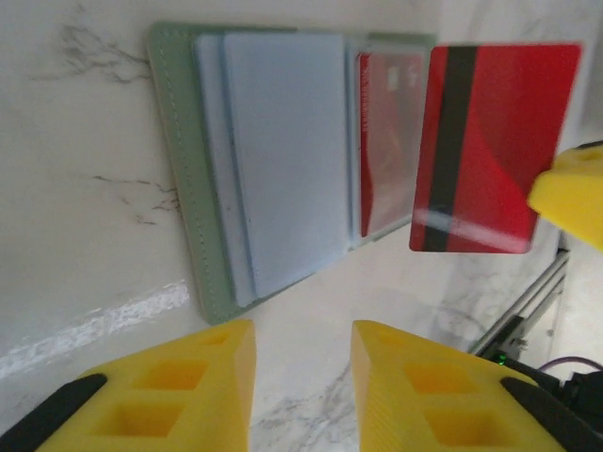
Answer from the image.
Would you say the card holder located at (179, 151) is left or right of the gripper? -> left
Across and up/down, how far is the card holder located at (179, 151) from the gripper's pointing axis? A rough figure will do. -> left 4 cm; up 3 cm
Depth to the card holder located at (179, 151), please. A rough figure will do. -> 12 cm
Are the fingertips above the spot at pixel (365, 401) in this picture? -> yes
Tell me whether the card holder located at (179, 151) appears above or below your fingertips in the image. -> above
